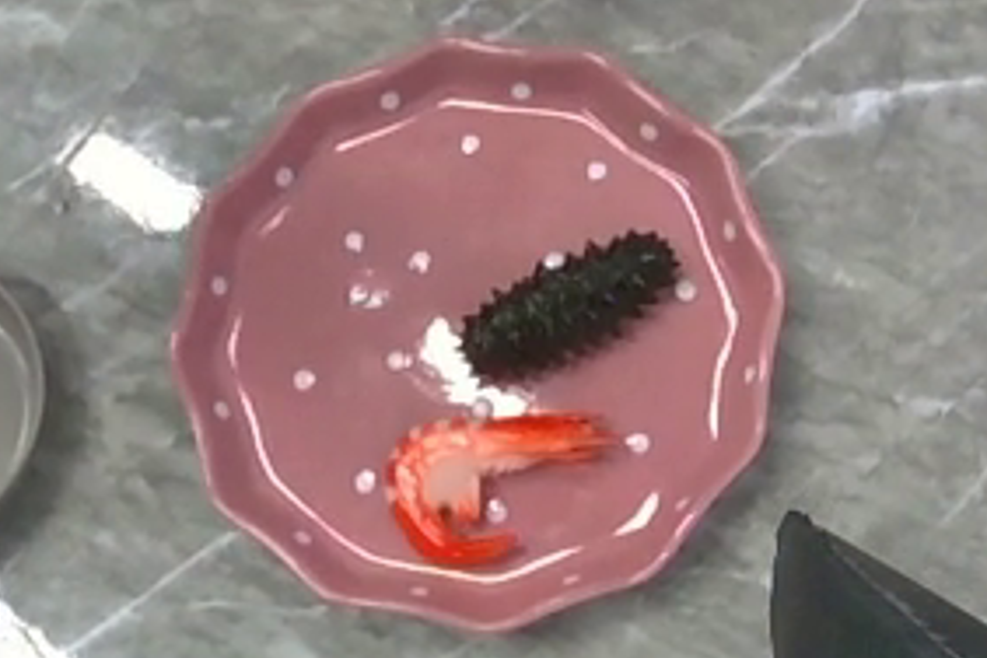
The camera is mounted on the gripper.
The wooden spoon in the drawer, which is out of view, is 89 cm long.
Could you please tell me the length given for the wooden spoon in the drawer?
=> 89 cm
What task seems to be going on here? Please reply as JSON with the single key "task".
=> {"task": "placing or picking up food items on a plate"}
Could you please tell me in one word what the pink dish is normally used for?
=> Serving
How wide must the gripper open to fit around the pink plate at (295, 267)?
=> 19.3 centimetres
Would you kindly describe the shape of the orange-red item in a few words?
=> Curved, like a hook
